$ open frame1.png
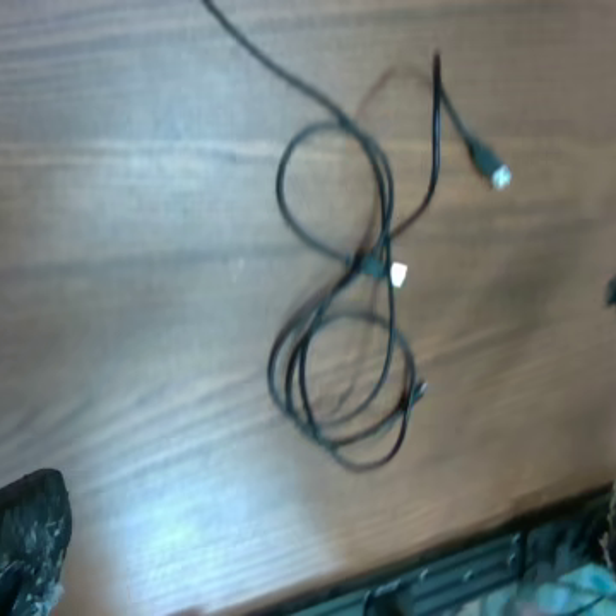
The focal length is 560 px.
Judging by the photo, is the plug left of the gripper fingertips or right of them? right
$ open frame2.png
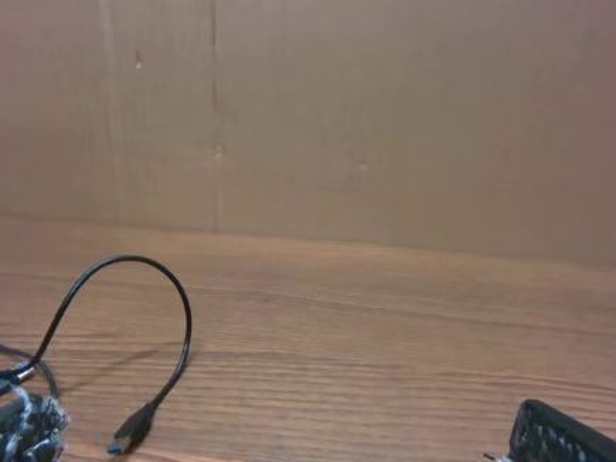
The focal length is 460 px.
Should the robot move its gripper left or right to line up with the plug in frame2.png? left
